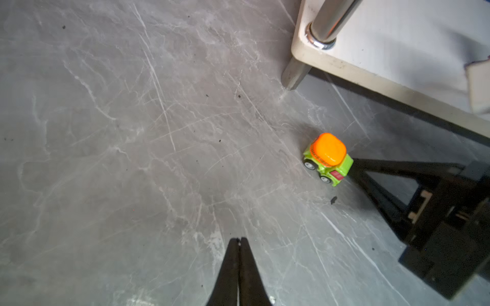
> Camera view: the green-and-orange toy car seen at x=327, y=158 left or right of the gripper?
Right
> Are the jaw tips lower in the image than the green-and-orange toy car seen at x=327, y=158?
Yes
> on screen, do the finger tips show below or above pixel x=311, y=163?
Below
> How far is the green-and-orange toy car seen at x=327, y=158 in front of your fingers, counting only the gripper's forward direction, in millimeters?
80 mm
